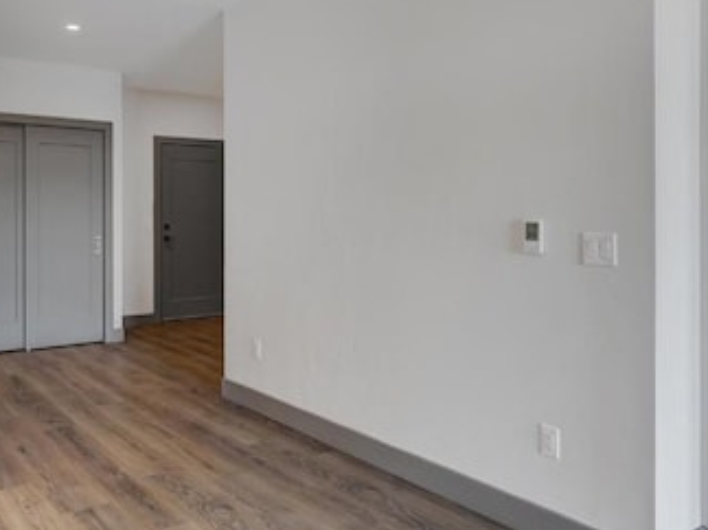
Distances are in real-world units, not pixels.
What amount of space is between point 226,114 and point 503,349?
2.62m

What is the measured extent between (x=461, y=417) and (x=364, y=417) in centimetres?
63

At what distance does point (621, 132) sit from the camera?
2420mm

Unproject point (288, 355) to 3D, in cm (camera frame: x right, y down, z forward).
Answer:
(-43, 55, 394)

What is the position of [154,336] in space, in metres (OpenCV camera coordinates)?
(-2.12, 0.75, 6.51)

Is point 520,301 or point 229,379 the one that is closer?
point 520,301

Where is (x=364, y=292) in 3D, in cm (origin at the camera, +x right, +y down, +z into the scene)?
(3, 14, 341)

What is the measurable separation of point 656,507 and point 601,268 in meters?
0.82

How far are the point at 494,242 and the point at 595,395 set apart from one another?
0.69 m

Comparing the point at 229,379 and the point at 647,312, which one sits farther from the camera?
the point at 229,379

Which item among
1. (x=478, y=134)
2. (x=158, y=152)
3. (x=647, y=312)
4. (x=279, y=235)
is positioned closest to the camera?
(x=647, y=312)

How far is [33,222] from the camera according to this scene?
5591mm

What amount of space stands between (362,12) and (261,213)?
1.42 metres

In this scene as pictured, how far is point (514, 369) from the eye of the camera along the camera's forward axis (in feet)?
9.11

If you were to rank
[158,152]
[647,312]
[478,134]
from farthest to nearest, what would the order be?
[158,152] > [478,134] > [647,312]

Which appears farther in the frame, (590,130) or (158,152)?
(158,152)

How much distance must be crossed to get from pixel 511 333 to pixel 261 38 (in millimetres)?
2492

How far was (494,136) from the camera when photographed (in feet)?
9.17

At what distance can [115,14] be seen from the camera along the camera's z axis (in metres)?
4.27

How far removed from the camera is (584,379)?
259 centimetres

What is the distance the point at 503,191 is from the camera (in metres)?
2.77

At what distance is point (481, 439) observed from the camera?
9.56ft

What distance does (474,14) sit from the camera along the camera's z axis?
2.83m
